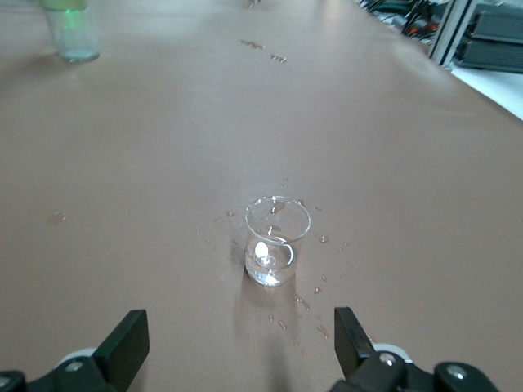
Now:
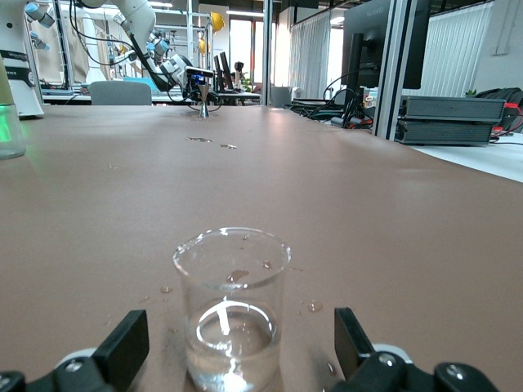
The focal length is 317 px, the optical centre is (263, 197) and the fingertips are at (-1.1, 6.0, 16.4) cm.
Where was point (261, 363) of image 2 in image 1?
[285, 271]
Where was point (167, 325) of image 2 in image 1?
[232, 238]
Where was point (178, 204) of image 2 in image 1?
[234, 134]
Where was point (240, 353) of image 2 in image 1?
[274, 264]
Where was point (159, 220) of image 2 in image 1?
[220, 150]
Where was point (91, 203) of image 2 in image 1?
[166, 126]
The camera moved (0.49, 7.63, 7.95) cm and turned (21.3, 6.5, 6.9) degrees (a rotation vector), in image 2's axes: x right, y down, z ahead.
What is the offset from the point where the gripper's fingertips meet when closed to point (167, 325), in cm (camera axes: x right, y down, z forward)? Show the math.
Match in image 1: (232, 238)
Lens distortion: small
Corrected for the turn = (232, 238) rotated by (-21.3, -6.5, -6.9) degrees = (202, 379)
Shift in y = 379 - 325 = 54 px
Pixels from centre = 379 - 197 = 182 px
Depth = (focal length · move down - pixels from centre · move ahead) / shift = (317 · 7.63 - 182 · 7.95) / 54 = (2418.71 - 1446.9) / 54 = 971.81 / 54 = 18.0 cm
Right of the camera = (x - centre x) · depth / focal length = (167 - 263) · 18.0 / 317 = -5.5 cm
Down from the camera = (y - centre y) · depth / focal length = (325 - 197) · 18.0 / 317 = 7.3 cm
From the fingertips = (right, down, depth) - fingertips = (-5.5, 7.3, 18.0) - (-1.1, 6.0, 16.4) = (-4.4, 1.3, 1.6) cm
Would the fingertips close on that exact spot? maybe
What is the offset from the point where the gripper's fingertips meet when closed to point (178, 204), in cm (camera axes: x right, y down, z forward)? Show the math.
Match in image 1: (234, 134)
Lens distortion: small
Corrected for the turn = (234, 134) rotated by (-21.3, -6.5, -6.9) degrees = (197, 259)
Shift in y = 259 - 204 = 55 px
Pixels from centre = 259 - 197 = 62 px
Depth = (focal length · move down - pixels from centre · move ahead) / shift = (317 · 7.63 - 62 · 7.95) / 55 = (2418.71 - 492.9) / 55 = 1925.81 / 55 = 35.0 cm
Right of the camera = (x - centre x) · depth / focal length = (178 - 263) · 35.0 / 317 = -9.4 cm
Down from the camera = (y - centre y) · depth / focal length = (204 - 197) · 35.0 / 317 = 0.8 cm
From the fingertips = (right, down, depth) - fingertips = (-9.4, 0.8, 35.0) - (-1.1, 6.0, 16.4) = (-8.3, -5.2, 18.6) cm
Would the fingertips close on that exact spot? no
